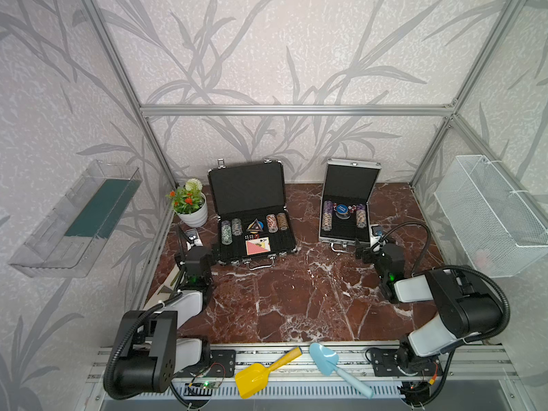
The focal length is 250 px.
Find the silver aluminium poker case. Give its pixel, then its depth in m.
(347, 190), 1.066 m
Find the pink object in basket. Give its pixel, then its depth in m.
(480, 256), 0.753 m
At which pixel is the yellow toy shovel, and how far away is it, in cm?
(252, 379), 72.0 cm
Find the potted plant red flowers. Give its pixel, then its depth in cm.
(189, 200), 96.3 cm
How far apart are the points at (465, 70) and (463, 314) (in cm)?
83.6
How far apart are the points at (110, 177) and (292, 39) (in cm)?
73.5
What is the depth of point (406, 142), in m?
1.101
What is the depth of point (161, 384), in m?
0.412
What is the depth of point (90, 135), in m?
0.746
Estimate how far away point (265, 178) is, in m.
1.030
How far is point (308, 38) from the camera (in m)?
0.797
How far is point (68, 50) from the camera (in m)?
0.669
